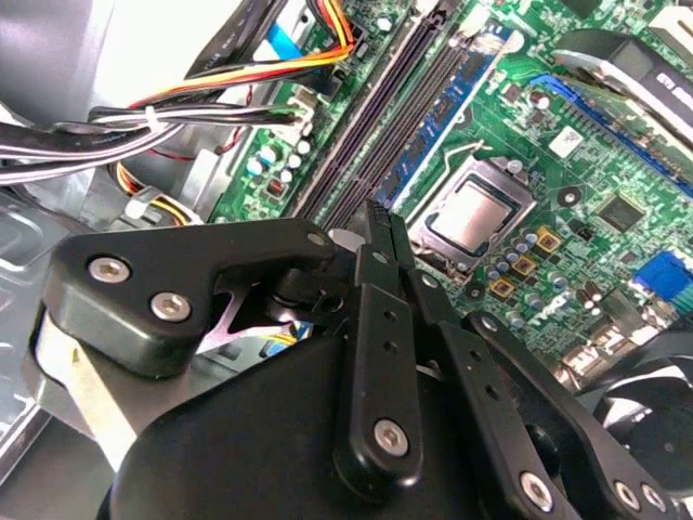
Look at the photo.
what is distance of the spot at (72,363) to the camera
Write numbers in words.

Seven centimetres

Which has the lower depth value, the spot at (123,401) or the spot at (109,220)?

The spot at (123,401)

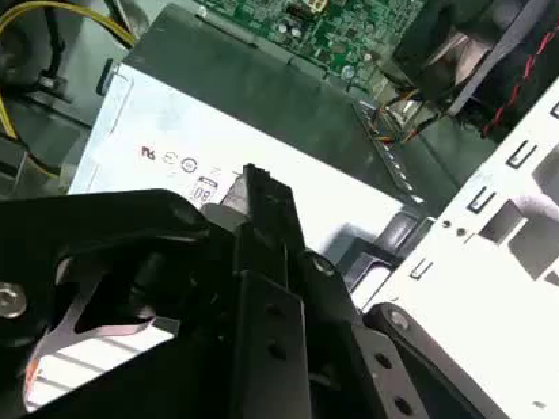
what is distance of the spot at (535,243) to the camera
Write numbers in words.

Forty-one centimetres

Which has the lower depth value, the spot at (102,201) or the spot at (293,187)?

The spot at (102,201)

